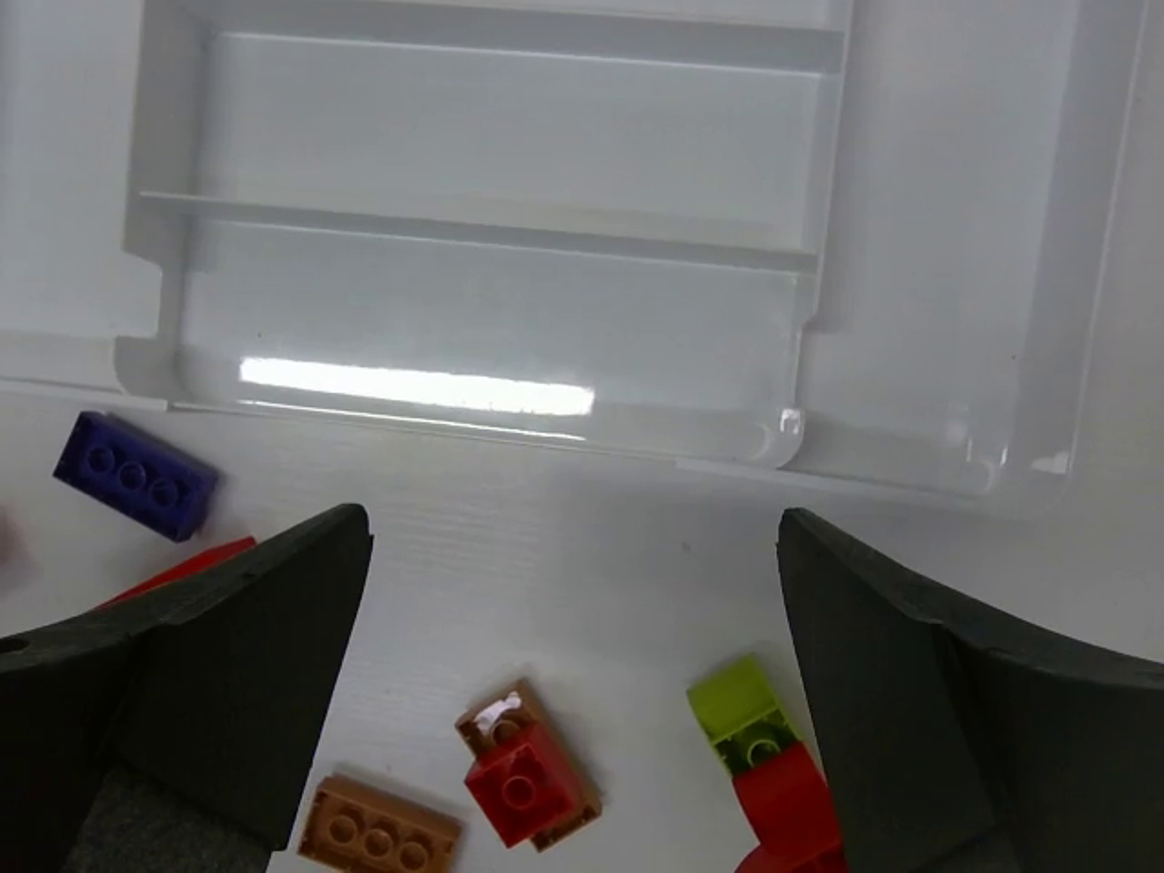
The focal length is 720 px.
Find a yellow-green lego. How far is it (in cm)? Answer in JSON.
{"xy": [737, 710], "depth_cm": 27.6}
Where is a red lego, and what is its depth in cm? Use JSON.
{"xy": [528, 790], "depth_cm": 27.5}
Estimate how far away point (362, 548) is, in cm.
14.9
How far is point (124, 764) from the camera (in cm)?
7.5
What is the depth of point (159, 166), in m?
0.28
